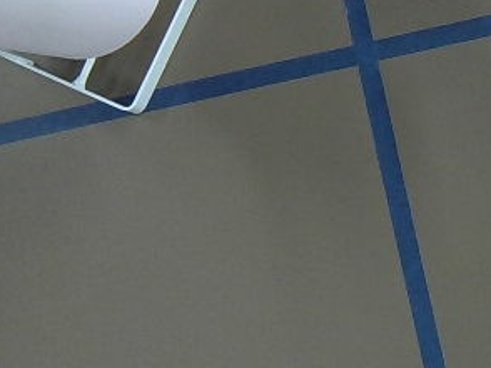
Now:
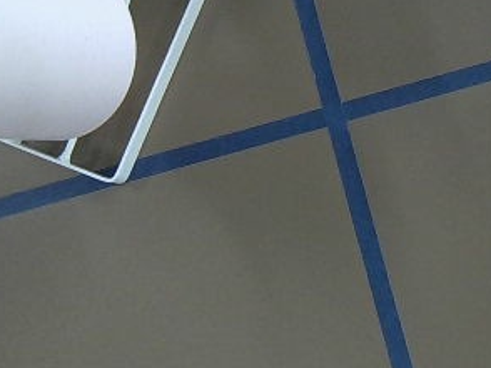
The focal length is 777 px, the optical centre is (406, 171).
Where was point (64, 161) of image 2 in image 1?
[79, 86]
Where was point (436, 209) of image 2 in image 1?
[467, 159]
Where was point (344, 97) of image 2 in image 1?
[377, 36]
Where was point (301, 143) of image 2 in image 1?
[329, 81]
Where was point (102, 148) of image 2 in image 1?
[119, 75]
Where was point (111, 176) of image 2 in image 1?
[127, 105]
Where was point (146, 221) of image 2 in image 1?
[162, 154]
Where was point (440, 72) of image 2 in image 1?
[478, 14]
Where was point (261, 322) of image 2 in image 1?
[278, 265]
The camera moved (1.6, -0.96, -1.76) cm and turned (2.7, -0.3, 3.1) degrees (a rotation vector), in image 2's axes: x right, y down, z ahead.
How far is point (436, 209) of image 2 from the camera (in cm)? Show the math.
Same point in image 1: (467, 159)
Lens distortion: small
With the camera's turn undone = (467, 159) rotated by (-2.7, 0.3, -3.1) degrees = (471, 192)
Disparity in x = 471 - 436 = 35 px
Pixels from centre = 471 - 406 = 65 px
Depth = (focal length * move right - pixels from centre * move ahead) / disparity = (777 * 1.6 - 65 * (-1.76)) / 35 = (1243.2 - (-114.4)) / 35 = 1357.6 / 35 = 38.8 cm
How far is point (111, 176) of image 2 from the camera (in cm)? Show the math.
Same point in image 1: (127, 105)
Lens distortion: small
With the camera's turn undone = (127, 105) rotated by (-2.7, 0.3, -3.1) degrees = (130, 157)
Disparity in x = 130 - 111 = 19 px
Pixels from centre = 130 - 406 = -276 px
Depth = (focal length * move right - pixels from centre * move ahead) / disparity = (777 * 1.6 - (-276) * (-1.76)) / 19 = (1243.2 - 485.76) / 19 = 757.44 / 19 = 39.9 cm
